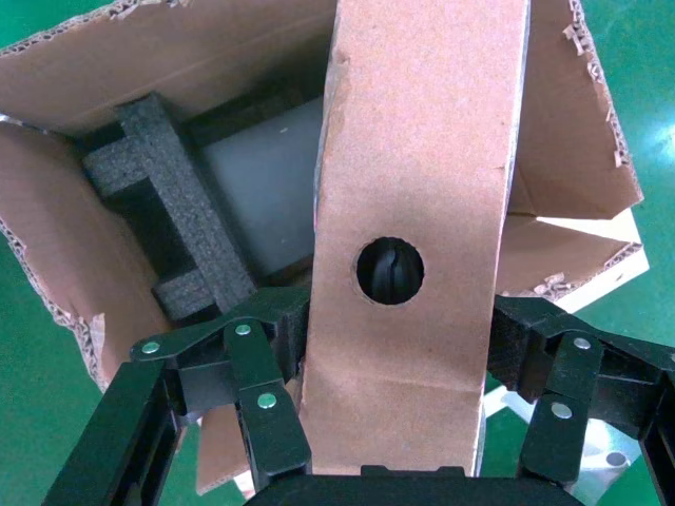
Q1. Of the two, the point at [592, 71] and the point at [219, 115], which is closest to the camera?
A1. the point at [592, 71]

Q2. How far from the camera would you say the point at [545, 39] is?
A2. roughly 0.344 m

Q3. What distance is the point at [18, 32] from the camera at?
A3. roughly 0.479 m

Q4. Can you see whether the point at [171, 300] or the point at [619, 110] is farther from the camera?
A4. the point at [619, 110]

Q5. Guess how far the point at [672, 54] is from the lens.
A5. roughly 0.546 m

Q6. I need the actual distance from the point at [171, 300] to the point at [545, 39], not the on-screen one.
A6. roughly 0.394 m

